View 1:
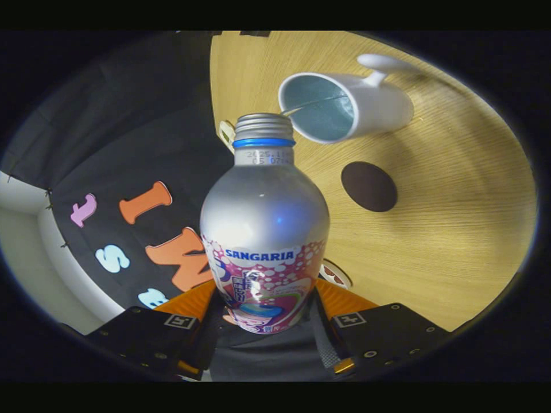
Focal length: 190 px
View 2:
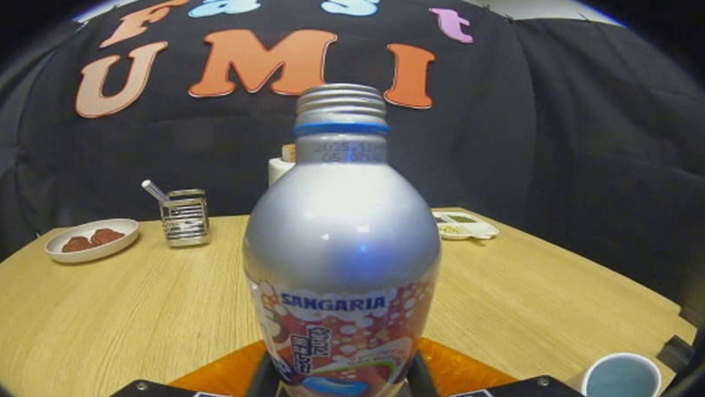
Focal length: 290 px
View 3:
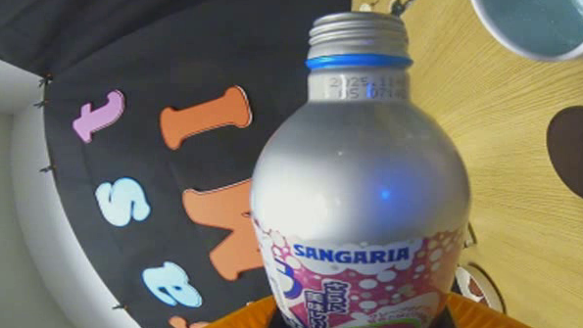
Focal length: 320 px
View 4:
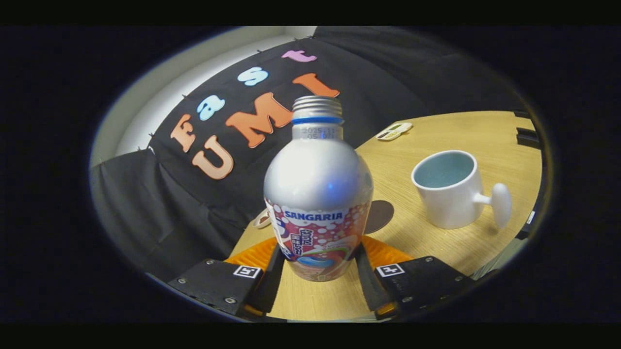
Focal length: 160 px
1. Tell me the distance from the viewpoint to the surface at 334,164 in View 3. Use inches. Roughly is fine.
The camera is 3 inches from the surface at 334,164 in View 3.
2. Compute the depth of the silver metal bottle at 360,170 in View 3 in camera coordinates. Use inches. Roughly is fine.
3 inches.
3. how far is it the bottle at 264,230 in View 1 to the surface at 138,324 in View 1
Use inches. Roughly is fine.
roughly 3 inches
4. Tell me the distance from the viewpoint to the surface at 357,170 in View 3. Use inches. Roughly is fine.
About 3 inches from the camera.
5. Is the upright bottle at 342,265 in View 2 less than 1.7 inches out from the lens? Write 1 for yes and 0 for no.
0
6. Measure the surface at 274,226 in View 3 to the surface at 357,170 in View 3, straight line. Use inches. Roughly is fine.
Around 1 inch, point to point.
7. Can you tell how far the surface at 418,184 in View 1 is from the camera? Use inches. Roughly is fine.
The camera is 6 inches from the surface at 418,184 in View 1.
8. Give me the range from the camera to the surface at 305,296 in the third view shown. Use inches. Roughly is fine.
I'd say 3 inches.
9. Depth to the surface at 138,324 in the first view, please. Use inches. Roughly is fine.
The surface at 138,324 in the first view sits about 2 inches away.
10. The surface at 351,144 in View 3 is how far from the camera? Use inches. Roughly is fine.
Roughly 3 inches from the viewpoint.
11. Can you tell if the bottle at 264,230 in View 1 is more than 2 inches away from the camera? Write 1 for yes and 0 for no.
1
